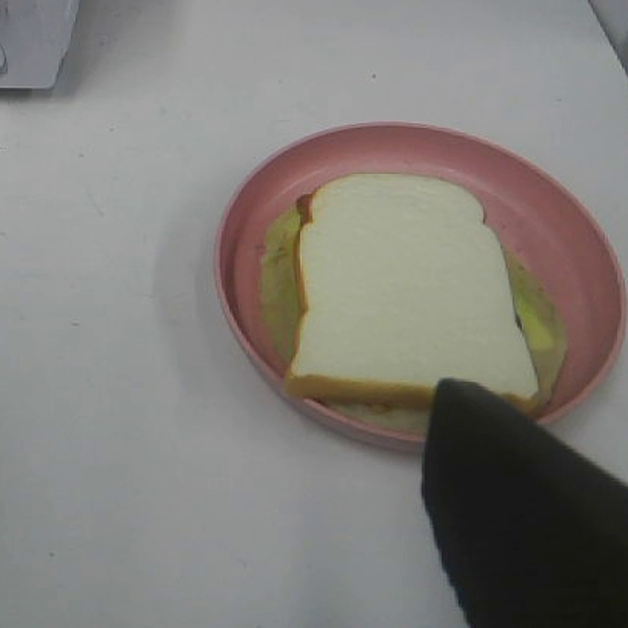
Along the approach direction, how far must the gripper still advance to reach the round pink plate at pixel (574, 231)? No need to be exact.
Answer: 11 inches.
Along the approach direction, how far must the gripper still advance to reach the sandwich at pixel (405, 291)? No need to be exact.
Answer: 9 inches.
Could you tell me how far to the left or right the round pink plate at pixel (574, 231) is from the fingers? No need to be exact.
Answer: 8 inches to the right.
